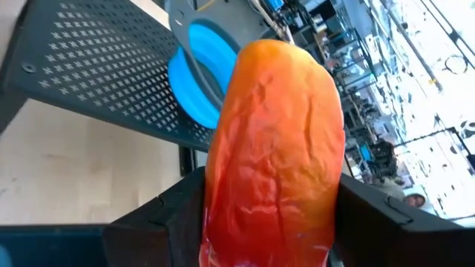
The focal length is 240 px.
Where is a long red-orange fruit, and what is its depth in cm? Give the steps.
Location: (274, 163)
Edges: (209, 151), (342, 160)
Apparent size = √((342 - 209)² + (160 - 151)²) = 133 px
Real size ≈ 4.9 cm
Depth = focal length · real size / apparent size = 240 · 4.9 / 133 = 8.8 cm
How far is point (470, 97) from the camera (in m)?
3.087
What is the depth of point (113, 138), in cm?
40.5
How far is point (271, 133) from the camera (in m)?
0.083
